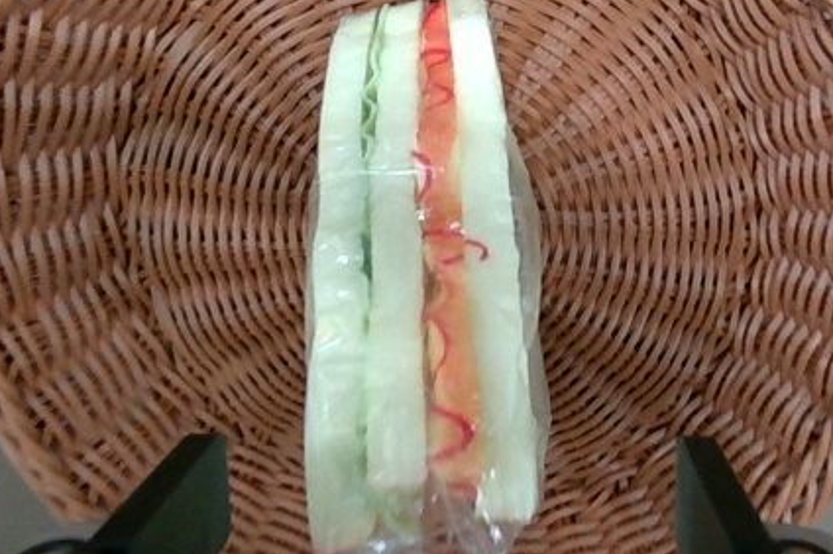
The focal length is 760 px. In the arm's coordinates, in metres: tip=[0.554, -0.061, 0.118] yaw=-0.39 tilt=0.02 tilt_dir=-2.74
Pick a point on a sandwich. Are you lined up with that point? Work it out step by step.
Sandwich: pixel (421, 313)
Going straight down, the gripper lands at: (457, 448)
Offset right in the image ≈ -0.008 m
Offset up in the image ≈ 0.026 m
Image right, in the arm's axes = (cos(yaw), sin(yaw)) = (cos(-0.39), sin(-0.39)) = (0.925, -0.380)
Image up, in the arm's axes = (-sin(yaw), cos(yaw)) = (0.380, 0.925)
Move = offset right * image right + offset up * image up = -0.008 * (0.925, -0.380) + 0.026 * (0.380, 0.925) = (0.002, 0.027) m
Goal = tip + move = (0.554, -0.061) + (0.002, 0.027) = (0.556, -0.034) m
Distance to move = sqrt(0.002^2 + 0.027^2) = 0.027 m
Lined up (within 0.02 m)? 0.027 >= 0.02, so no
